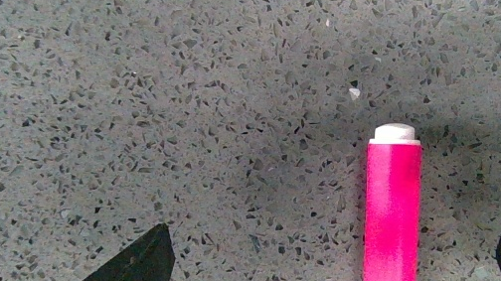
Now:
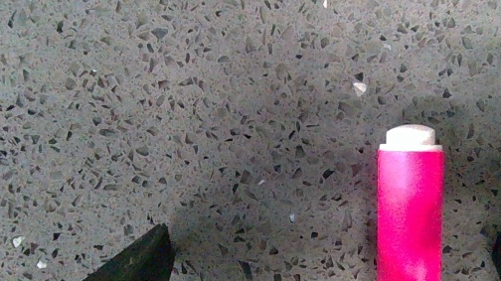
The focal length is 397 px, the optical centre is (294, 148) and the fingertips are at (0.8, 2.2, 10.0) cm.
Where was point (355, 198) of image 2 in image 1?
[348, 184]
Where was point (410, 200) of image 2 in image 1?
[392, 184]
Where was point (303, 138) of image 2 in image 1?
[306, 133]
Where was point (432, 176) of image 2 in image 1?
[411, 164]
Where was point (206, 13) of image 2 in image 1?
[229, 28]
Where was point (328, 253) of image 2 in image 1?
[325, 230]
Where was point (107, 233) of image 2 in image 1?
[140, 209]
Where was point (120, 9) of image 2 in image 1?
[158, 23]
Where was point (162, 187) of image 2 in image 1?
[187, 170]
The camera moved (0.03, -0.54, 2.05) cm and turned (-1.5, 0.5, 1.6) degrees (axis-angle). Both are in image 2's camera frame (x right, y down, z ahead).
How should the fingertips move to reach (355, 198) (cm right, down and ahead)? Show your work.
Match in image 1: (348, 184)
Lens distortion: small
Without the rotation = (348, 184) rotated by (1.5, -0.5, -1.6) degrees = (345, 172)
Disparity in y = 172 - 198 = -26 px
Pixels from centre = 172 - 148 = 24 px
Depth = (focal length * move down - pixels from centre * move ahead) / disparity = (397 * (-0.54) - 24 * 2.05) / (-26) = (-214.38 - 49.2) / (-26) = -263.58 / (-26) = 10.1 cm
Right of the camera = (x - centre x) * depth / focal length = (355 - 294) * 10.1 / 397 = 1.6 cm
Down from the camera = (y - centre y) * depth / focal length = (198 - 148) * 10.1 / 397 = 1.3 cm
From the fingertips = (right, down, depth) - fingertips = (1.6, 1.3, 10.1) - (0.8, 2.2, 10.0) = (0.8, -0.9, 0.1) cm
If I closed now, would that point be between the fingertips? maybe
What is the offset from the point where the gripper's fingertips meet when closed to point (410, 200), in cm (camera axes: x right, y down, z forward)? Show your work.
Match in image 1: (392, 184)
Lens distortion: small
Without the rotation = (392, 184) rotated by (1.5, -0.5, -1.6) degrees = (389, 171)
Disparity in y = 171 - 200 = -29 px
Pixels from centre = 171 - 148 = 23 px
Depth = (focal length * move down - pixels from centre * move ahead) / disparity = (397 * (-0.54) - 23 * 2.05) / (-29) = (-214.38 - 47.15) / (-29) = -261.53 / (-29) = 9.0 cm
Right of the camera = (x - centre x) * depth / focal length = (410 - 294) * 9.0 / 397 = 2.6 cm
Down from the camera = (y - centre y) * depth / focal length = (200 - 148) * 9.0 / 397 = 1.2 cm
From the fingertips = (right, down, depth) - fingertips = (2.6, 1.2, 9.0) - (0.8, 2.2, 10.0) = (1.8, -1.0, -1.0) cm
If I closed now, would that point be between the fingertips? maybe
